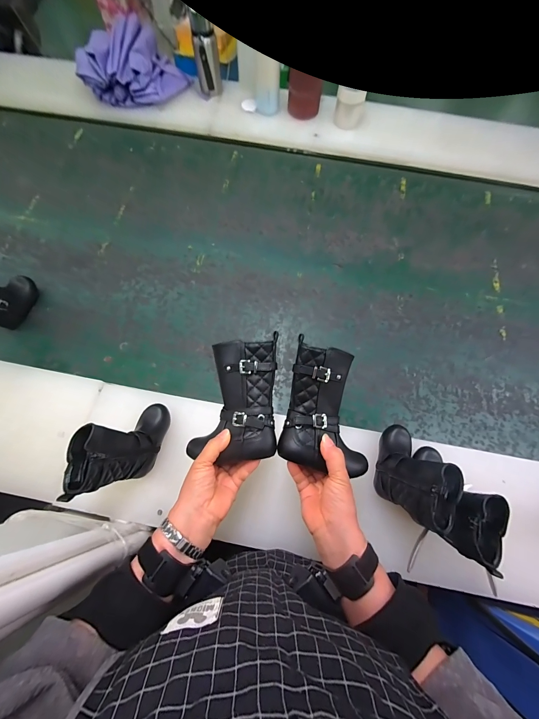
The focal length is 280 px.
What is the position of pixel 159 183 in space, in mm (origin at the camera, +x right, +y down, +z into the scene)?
(-335, -534, 874)

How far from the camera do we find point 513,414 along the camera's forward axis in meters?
0.62

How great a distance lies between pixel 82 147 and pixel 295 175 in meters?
0.68

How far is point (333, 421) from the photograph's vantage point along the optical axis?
15.21 inches

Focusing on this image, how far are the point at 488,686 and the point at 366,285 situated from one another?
70.9 centimetres

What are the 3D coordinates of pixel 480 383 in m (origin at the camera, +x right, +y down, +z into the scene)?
(0.503, 0.061, 0.650)

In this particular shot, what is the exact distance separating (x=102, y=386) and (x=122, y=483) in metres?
0.20

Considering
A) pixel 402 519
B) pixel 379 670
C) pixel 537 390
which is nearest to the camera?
pixel 379 670

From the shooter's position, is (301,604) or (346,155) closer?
(301,604)

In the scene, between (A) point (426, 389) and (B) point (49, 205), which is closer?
(A) point (426, 389)

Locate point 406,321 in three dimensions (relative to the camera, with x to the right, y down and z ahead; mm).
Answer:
(350, -95, 707)

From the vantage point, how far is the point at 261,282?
738 mm

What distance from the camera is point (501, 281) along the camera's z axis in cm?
76.3

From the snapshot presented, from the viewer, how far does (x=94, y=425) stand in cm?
38.8

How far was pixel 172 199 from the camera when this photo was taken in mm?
853

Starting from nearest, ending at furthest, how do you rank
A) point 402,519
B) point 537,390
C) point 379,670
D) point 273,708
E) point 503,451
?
1. point 273,708
2. point 379,670
3. point 402,519
4. point 503,451
5. point 537,390

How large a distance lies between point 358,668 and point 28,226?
3.699 feet

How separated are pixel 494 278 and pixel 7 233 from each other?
1.35 metres

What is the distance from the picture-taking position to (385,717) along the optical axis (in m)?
0.16

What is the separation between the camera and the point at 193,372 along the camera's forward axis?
0.65 metres

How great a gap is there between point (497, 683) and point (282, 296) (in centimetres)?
81.0

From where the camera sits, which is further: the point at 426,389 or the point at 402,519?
the point at 426,389

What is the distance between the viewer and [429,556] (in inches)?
18.25
